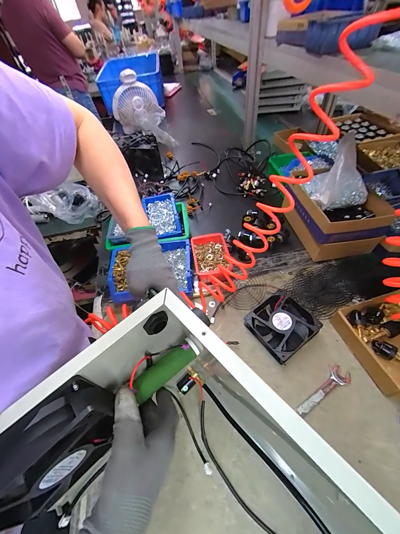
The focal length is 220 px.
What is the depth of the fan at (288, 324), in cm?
51.0
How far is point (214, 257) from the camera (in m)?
0.616
